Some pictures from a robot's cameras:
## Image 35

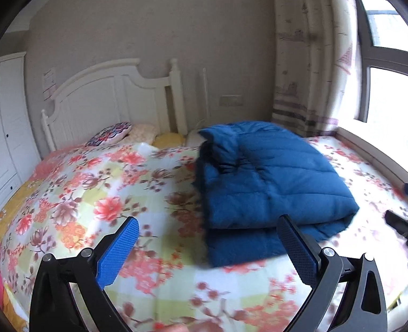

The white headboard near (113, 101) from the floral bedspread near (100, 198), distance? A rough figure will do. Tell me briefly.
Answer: Just about 41 inches.
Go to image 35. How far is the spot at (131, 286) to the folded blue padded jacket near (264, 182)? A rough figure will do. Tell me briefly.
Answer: Around 9 inches, point to point.
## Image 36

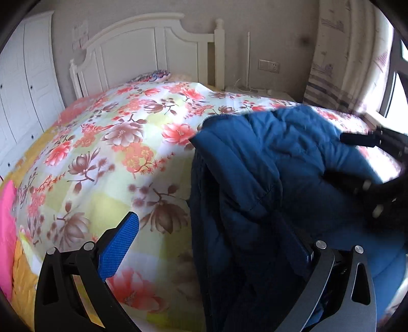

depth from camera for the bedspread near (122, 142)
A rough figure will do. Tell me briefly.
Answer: 9 inches.
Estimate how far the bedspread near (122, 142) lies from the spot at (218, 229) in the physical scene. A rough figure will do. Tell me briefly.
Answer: 8 inches
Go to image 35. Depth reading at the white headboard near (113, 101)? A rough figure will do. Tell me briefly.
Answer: It's roughly 42 inches from the lens.
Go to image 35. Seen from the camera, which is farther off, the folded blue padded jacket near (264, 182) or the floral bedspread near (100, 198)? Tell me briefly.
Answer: The floral bedspread is further away.
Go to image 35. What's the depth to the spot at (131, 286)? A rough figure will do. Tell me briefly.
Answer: Approximately 7 inches.
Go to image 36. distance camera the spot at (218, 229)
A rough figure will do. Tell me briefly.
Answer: Roughly 5 inches.
